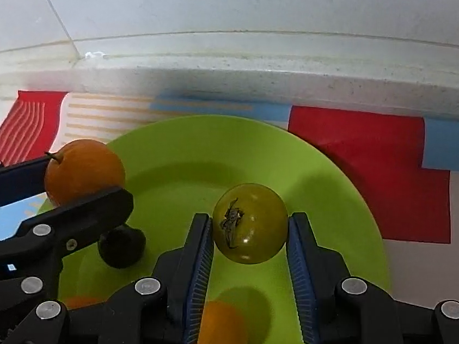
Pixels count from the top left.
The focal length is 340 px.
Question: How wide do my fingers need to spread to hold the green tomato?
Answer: Looks like 2.5 cm.

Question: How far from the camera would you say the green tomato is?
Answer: Looks like 10.5 cm.

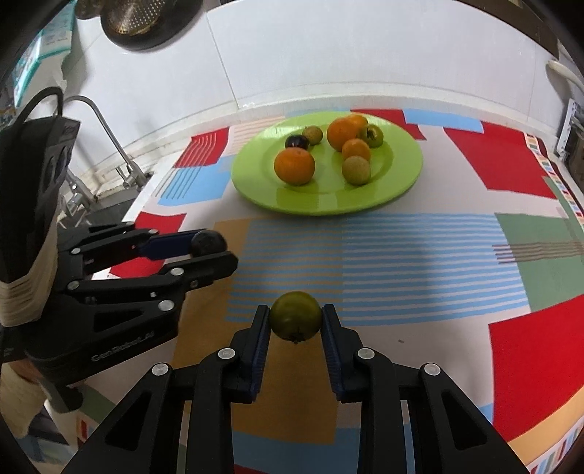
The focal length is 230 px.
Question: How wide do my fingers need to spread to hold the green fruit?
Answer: Looks like 2.5 cm.

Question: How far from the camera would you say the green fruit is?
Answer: Looks like 10.2 cm.

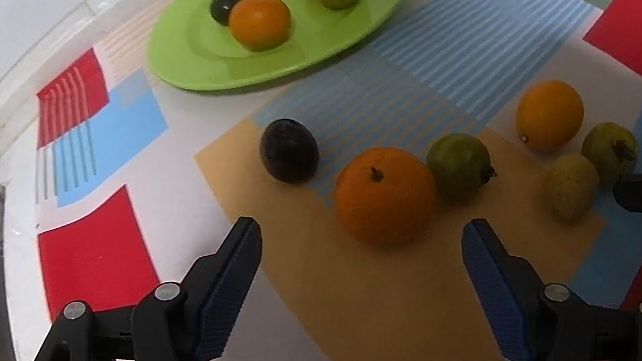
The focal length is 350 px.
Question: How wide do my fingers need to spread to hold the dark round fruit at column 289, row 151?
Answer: Looks like 2.8 cm.

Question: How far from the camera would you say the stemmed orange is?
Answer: Looks like 12.1 cm.

